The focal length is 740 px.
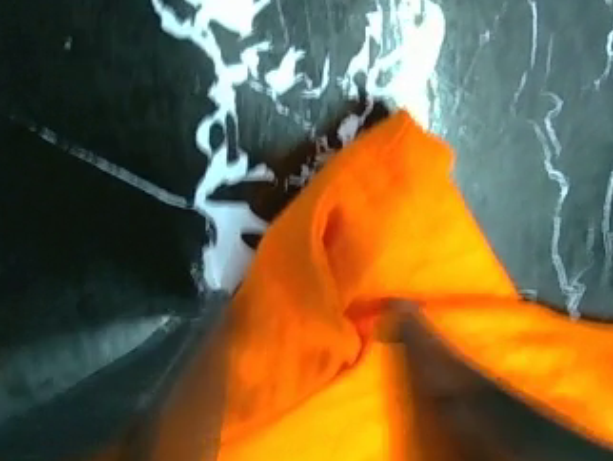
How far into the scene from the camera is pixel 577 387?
0.19 metres

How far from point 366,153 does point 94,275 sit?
58 mm

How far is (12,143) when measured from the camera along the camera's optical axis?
12.7 cm

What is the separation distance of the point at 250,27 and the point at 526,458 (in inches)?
3.66

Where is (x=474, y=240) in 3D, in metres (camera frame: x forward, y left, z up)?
(0.167, -0.038, -0.002)

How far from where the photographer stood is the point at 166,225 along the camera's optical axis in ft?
0.47

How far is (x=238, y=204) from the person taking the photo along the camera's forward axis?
5.86 inches

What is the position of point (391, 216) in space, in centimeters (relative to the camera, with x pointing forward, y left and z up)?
(15.0, -1.7, 0.3)

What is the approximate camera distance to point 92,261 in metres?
0.14

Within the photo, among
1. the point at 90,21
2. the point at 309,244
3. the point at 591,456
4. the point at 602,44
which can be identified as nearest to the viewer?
the point at 591,456

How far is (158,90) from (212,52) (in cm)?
1.2

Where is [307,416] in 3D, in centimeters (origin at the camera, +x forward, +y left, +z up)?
(16.4, 0.0, -4.1)

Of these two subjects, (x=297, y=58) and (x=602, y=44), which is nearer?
(x=297, y=58)

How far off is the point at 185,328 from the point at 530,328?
0.10 m

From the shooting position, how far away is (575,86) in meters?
0.17

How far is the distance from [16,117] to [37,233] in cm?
2.2

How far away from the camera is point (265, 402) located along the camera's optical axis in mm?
157

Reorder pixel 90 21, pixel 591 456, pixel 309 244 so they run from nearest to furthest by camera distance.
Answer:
pixel 591 456 → pixel 90 21 → pixel 309 244

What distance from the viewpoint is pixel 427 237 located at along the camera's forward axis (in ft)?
0.52

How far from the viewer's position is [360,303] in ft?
0.51

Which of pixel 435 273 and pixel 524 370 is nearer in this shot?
pixel 435 273

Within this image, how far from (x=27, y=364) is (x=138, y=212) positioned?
0.122 ft

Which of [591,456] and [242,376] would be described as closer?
[591,456]
